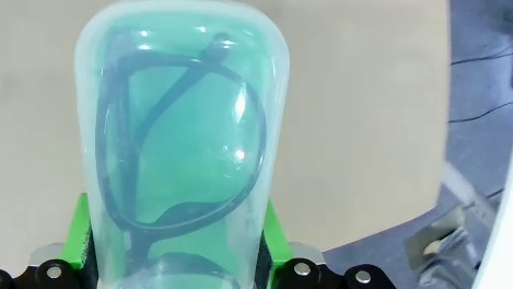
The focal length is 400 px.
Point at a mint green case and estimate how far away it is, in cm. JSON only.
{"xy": [183, 96], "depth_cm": 10.3}
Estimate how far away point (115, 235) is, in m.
0.11
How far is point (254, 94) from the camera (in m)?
0.10
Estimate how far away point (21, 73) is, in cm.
26.5
